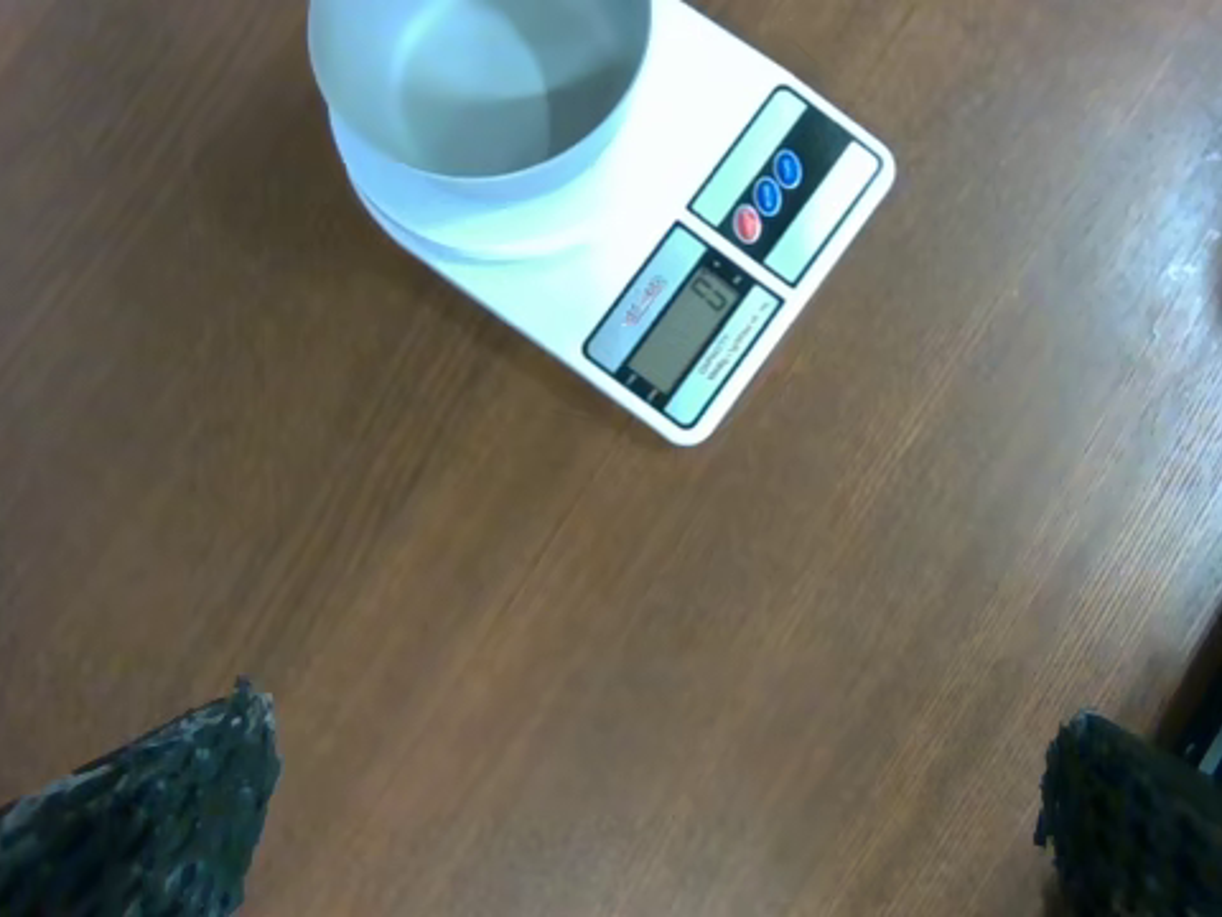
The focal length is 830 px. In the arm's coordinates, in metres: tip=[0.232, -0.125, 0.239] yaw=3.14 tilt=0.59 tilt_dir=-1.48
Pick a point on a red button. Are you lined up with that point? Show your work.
Red button: at (749, 220)
Going straight down, the gripper lands at: (707, 618)
Offset right in the picture: about 0.017 m
Offset up in the picture: about 0.163 m
Picture right, in the arm's axes = (cos(yaw), sin(yaw)) = (cos(3.14), sin(3.14)) = (-1.000, 0.002)
Picture up, in the arm's axes = (-sin(yaw), cos(yaw)) = (-0.002, -1.000)
Move = offset right * picture right + offset up * picture up = 0.017 * (-1.000, 0.002) + 0.163 * (-0.002, -1.000) = (-0.017, -0.163) m
Target = tip + move = (0.232, -0.125) + (-0.017, -0.163) = (0.215, -0.288) m
Length of the move = sqrt((-0.017)^2 + (-0.163)^2) = 0.164 m
Lined up (within 0.02 m)? 0.164 >= 0.02, so no
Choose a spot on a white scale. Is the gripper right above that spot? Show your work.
White scale: at (653, 268)
Going straight down, the gripper lands at: (707, 618)
Offset right in the picture: about -0.022 m
Offset up in the picture: about 0.142 m
Picture right, in the arm's axes = (cos(yaw), sin(yaw)) = (cos(3.14), sin(3.14)) = (-1.000, 0.002)
Picture up, in the arm's axes = (-sin(yaw), cos(yaw)) = (-0.002, -1.000)
Move = offset right * picture right + offset up * picture up = -0.022 * (-1.000, 0.002) + 0.142 * (-0.002, -1.000) = (0.022, -0.142) m
Target = tip + move = (0.232, -0.125) + (0.022, -0.142) = (0.254, -0.267) m
Length of the move = sqrt(0.022^2 + (-0.142)^2) = 0.144 m
Lined up (within 0.02 m)? 0.144 >= 0.02, so no
